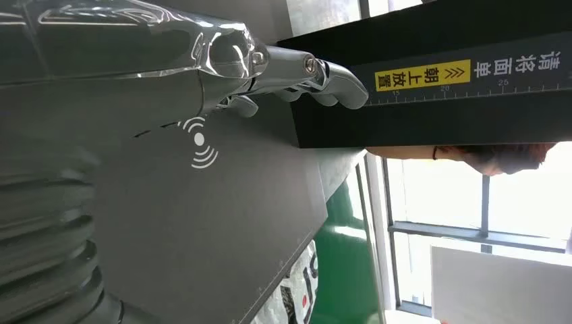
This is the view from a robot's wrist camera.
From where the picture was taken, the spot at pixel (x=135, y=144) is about 7.7 in away.
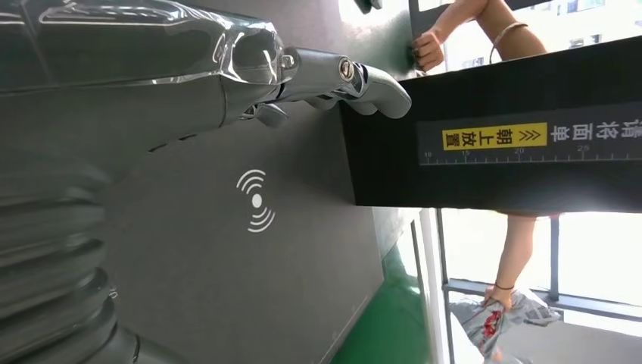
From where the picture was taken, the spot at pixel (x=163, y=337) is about 7.4 in away.
